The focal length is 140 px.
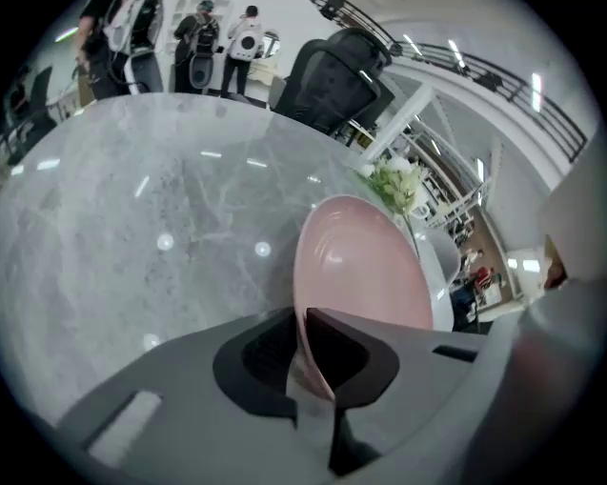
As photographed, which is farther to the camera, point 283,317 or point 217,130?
point 217,130

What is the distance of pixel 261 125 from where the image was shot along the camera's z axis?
0.25m

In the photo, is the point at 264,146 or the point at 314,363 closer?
the point at 314,363

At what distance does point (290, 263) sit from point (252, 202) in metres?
0.08

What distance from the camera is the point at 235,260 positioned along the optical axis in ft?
0.37

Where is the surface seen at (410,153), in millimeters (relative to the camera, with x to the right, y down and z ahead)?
(2353, -1930, 2417)

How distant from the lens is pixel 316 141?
1.089 feet

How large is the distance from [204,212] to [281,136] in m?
0.24

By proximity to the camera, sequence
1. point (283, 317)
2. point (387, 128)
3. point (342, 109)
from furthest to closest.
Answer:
point (387, 128)
point (342, 109)
point (283, 317)

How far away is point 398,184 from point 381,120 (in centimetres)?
548.2

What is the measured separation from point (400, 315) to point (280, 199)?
0.732ft

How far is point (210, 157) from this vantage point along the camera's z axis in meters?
0.15

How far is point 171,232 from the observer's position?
3.72 inches

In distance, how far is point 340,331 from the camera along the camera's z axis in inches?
2.79

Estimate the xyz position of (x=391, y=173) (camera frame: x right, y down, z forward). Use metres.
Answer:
(0.232, -0.180, 0.323)

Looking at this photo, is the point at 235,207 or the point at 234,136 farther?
the point at 234,136

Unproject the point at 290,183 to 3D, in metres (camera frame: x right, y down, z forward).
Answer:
(-0.019, -0.084, 0.193)

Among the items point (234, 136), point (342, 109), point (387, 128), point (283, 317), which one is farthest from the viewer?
point (387, 128)

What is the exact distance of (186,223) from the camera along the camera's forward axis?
0.10 m

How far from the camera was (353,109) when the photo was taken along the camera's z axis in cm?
54.0

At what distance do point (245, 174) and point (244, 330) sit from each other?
0.546 ft

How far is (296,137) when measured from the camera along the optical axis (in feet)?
0.94

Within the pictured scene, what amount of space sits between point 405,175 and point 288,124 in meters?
0.34
